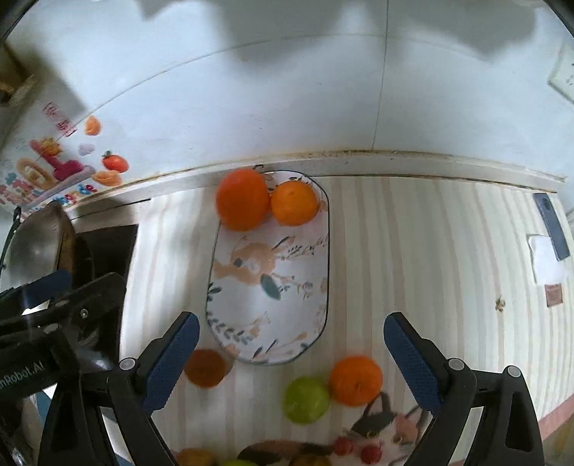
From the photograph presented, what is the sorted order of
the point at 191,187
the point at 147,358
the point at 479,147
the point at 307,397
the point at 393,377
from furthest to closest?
the point at 191,187 > the point at 479,147 > the point at 393,377 > the point at 307,397 > the point at 147,358

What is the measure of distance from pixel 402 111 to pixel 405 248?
192 millimetres

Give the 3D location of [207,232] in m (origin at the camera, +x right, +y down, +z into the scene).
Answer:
(-0.130, -0.002, 0.371)

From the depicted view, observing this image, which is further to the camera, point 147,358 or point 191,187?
point 191,187

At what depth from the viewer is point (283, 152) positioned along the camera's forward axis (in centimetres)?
35.2

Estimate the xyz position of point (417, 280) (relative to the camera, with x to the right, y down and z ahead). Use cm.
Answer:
(18.0, 6.4, 28.5)

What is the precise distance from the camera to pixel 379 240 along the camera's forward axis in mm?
319

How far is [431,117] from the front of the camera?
253 mm

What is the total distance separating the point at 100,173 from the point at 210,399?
461 mm

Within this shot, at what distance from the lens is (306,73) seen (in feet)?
0.729

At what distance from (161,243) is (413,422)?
0.490 metres

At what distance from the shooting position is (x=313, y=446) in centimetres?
21.3

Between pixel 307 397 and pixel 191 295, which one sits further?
pixel 191 295

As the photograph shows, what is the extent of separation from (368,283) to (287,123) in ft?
0.790

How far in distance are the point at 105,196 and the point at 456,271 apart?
691 millimetres

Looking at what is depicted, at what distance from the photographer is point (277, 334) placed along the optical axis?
280 mm

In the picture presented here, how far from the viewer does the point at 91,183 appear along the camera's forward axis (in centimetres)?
38.2

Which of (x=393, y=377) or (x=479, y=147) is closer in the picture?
(x=393, y=377)

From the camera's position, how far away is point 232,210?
0.976 ft

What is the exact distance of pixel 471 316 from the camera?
24.6 cm

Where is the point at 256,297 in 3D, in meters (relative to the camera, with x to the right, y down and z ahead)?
(-0.042, 0.086, 0.306)

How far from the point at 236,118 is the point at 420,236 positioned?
0.309m

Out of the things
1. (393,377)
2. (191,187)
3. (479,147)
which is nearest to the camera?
(393,377)
